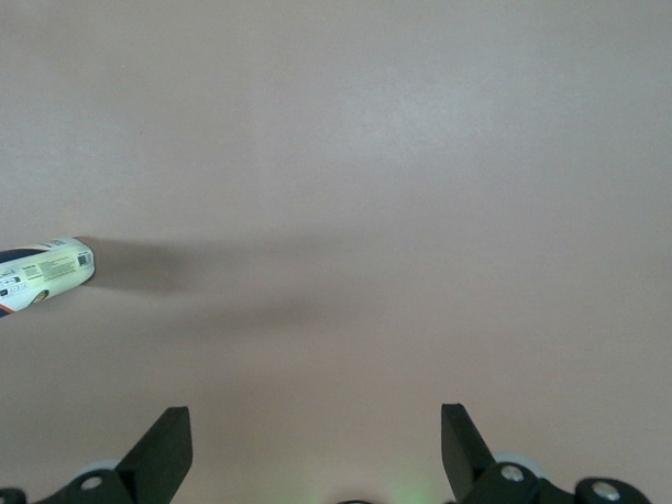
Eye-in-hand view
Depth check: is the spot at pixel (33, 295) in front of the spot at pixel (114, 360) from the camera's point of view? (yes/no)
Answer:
Yes.
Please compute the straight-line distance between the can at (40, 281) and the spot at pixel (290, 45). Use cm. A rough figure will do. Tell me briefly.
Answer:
That's roughly 44 cm.
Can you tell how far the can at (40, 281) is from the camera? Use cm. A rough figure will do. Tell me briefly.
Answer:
Depth: 52 cm.
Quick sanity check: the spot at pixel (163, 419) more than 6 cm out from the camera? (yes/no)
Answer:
Yes.
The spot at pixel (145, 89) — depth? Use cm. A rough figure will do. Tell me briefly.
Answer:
That's 59 cm.
